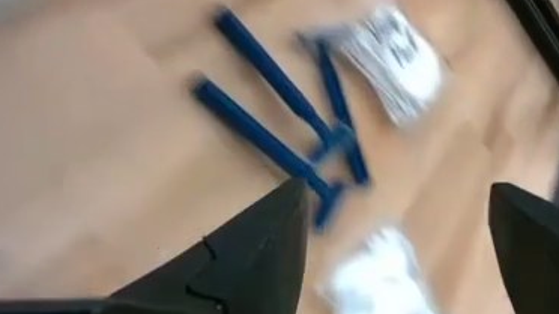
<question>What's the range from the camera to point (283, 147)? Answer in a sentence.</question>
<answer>It's 288 mm away.</answer>
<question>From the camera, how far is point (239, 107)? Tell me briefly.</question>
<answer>Around 280 mm.</answer>
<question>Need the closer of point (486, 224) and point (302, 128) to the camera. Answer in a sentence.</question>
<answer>Point (302, 128) is nearer.</answer>
